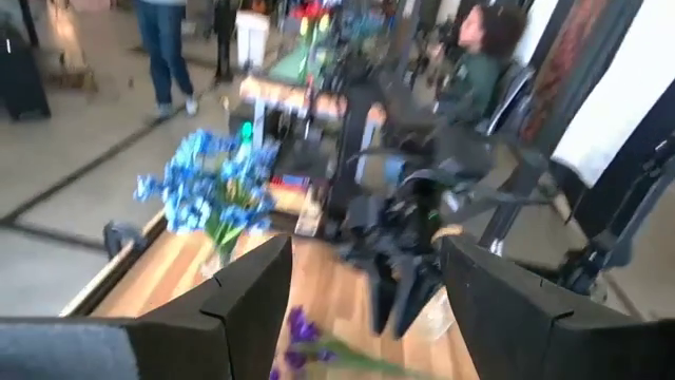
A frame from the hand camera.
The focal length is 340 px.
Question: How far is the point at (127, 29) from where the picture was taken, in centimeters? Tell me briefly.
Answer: The point at (127, 29) is at a depth of 518.2 centimeters.

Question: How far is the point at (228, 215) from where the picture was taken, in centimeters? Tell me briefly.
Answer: The point at (228, 215) is at a depth of 45.8 centimeters.

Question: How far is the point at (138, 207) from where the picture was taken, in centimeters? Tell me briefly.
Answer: The point at (138, 207) is at a depth of 209.8 centimeters.

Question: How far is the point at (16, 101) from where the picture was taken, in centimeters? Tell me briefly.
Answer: The point at (16, 101) is at a depth of 262.7 centimeters.

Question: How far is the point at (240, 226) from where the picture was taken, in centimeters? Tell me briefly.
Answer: The point at (240, 226) is at a depth of 46.2 centimeters.

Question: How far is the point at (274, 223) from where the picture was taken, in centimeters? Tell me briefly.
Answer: The point at (274, 223) is at a depth of 82.8 centimeters.

